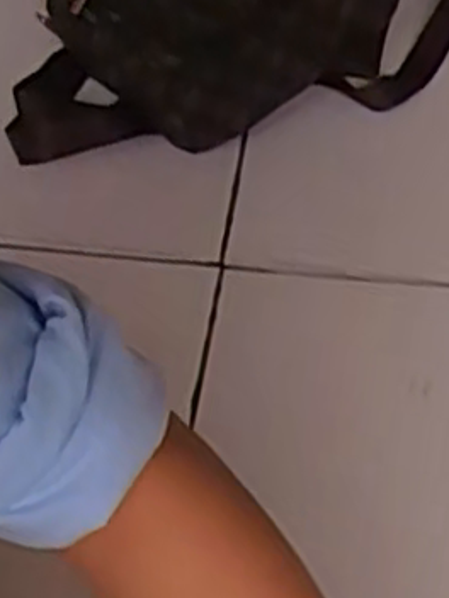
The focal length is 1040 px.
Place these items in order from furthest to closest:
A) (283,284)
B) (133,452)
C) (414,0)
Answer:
1. (414,0)
2. (283,284)
3. (133,452)

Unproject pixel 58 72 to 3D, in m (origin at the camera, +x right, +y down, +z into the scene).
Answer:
(-0.145, -0.200, 0.938)

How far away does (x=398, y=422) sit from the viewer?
2.709 feet

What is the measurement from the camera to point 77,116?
2.865ft

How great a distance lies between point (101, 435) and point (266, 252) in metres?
0.639

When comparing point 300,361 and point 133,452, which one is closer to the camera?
point 133,452

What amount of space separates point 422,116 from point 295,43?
0.493 ft

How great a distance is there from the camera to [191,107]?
846 millimetres

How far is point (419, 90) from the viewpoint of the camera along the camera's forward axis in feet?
2.999

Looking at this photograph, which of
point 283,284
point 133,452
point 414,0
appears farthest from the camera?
point 414,0

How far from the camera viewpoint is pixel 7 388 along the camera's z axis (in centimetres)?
28.4

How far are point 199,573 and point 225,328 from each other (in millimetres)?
529

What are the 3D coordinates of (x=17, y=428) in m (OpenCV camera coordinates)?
(-0.055, 0.035, 0.282)

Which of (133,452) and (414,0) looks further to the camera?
(414,0)

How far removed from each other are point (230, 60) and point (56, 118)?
15.3cm

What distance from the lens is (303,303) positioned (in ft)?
2.684

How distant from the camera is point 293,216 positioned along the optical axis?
36.35 inches

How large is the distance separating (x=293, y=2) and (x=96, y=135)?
19.4 centimetres

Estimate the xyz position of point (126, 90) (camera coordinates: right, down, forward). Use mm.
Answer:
(-79, -169, 860)

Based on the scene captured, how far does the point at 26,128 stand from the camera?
34.18 inches

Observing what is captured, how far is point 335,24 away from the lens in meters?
0.881

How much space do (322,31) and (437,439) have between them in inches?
13.83
